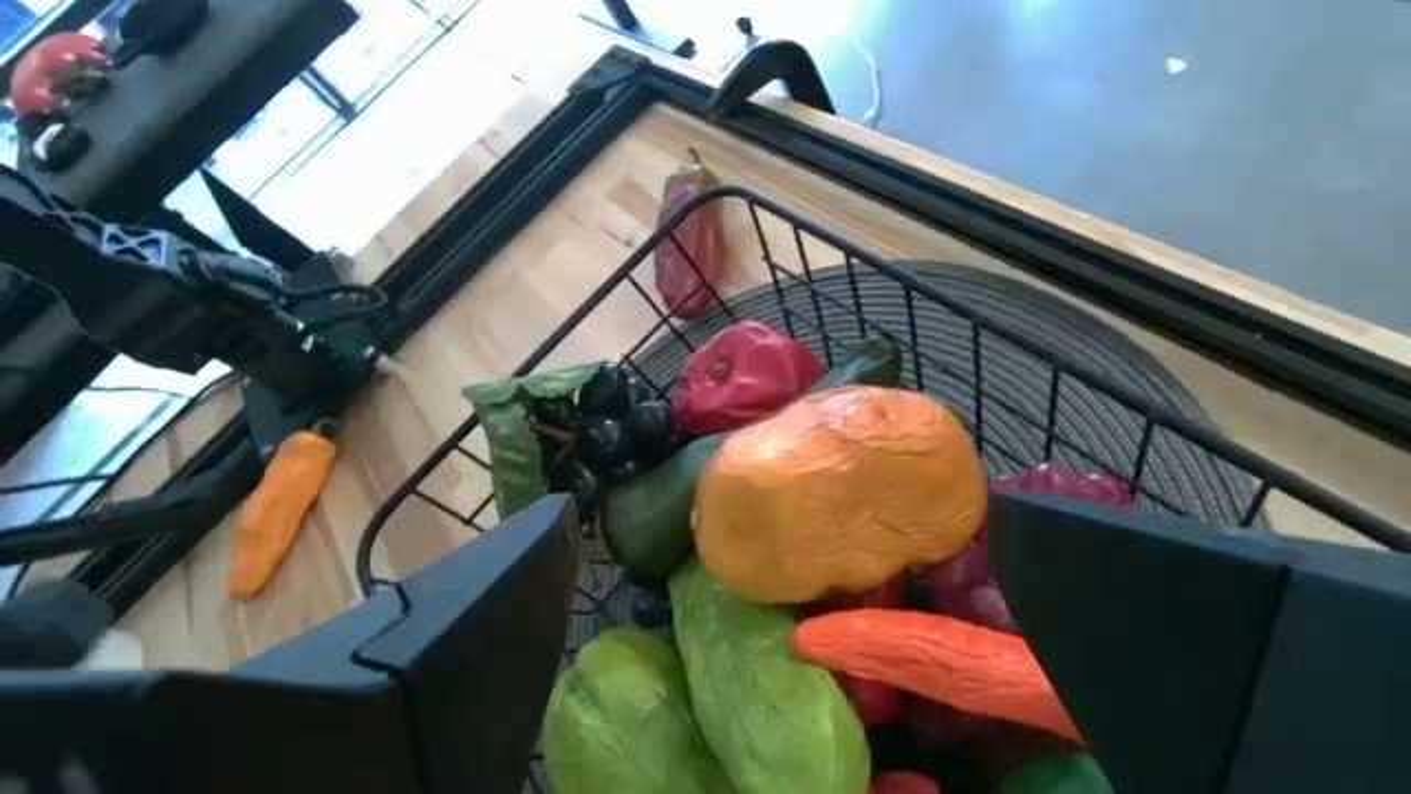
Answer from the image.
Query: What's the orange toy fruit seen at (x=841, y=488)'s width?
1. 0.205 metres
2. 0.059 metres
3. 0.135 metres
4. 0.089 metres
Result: 2. 0.059 metres
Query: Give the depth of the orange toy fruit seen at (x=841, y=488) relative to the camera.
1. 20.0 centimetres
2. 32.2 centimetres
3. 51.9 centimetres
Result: 1. 20.0 centimetres
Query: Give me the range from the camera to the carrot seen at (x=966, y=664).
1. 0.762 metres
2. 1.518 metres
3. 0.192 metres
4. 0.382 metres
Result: 3. 0.192 metres
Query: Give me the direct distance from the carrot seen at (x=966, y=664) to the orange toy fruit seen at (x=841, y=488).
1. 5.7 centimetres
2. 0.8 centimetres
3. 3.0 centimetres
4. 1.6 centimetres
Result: 1. 5.7 centimetres
